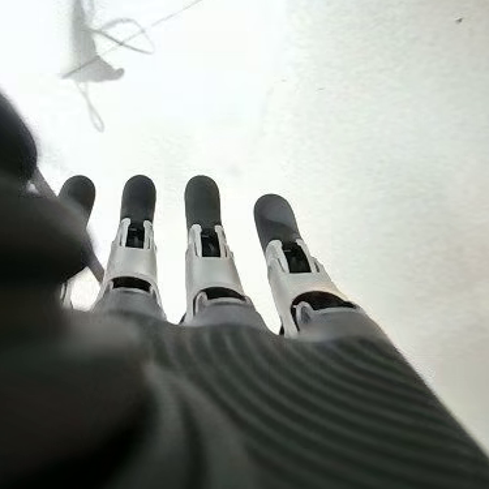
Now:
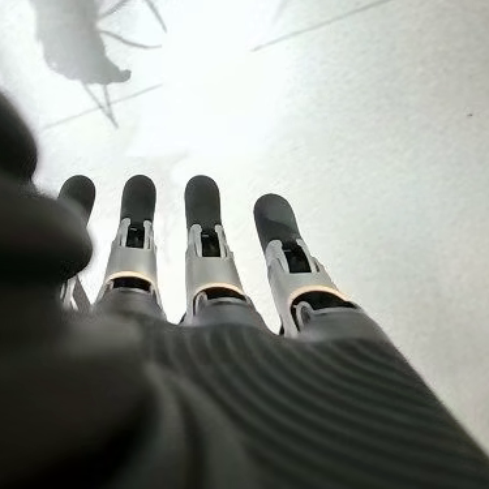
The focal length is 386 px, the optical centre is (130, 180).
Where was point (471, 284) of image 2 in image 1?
[480, 196]
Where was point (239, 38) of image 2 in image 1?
out of view
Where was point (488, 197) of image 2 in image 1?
[487, 104]
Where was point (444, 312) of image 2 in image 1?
[454, 228]
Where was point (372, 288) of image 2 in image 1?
[379, 214]
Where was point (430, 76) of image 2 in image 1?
out of view
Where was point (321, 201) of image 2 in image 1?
[316, 132]
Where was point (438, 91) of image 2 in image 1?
[424, 0]
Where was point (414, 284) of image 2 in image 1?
[421, 204]
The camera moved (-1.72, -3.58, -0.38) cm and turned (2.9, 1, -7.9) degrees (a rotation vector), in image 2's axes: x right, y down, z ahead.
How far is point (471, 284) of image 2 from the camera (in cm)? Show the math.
In image 1: (480, 196)
Lens distortion: small
Without the rotation = (480, 196) rotated by (-2.9, -1, 7.9) degrees = (463, 262)
Disparity in y = 262 - 284 = -22 px
Pixels from centre = 262 - 180 = 82 px
Depth = (focal length × move down - pixels from centre × move ahead) / disparity = (386 × (-3.58) - 82 × (-0.38)) / (-22) = (-1381.88 - (-31.16)) / (-22) = -1350.72 / (-22) = 61.4 cm
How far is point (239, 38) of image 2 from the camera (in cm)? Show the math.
In image 1: out of view, so can't triangulate
Depth ≈ 52.2 cm
